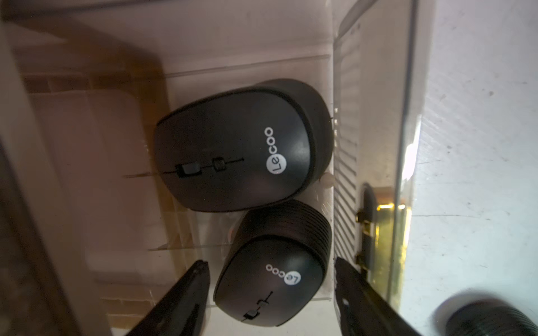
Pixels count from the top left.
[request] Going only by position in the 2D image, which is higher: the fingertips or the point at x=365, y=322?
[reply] The fingertips are higher in the 2D image.
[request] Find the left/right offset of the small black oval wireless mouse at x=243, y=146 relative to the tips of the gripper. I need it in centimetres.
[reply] Probably 1.2 centimetres to the left.
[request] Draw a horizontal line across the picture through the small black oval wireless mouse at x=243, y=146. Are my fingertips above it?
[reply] No.
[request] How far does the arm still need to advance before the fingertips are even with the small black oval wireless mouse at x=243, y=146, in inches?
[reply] Roughly 0.8 inches.
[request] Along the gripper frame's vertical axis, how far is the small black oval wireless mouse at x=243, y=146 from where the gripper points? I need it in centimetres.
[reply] It's 5.6 centimetres up in the gripper's frame.
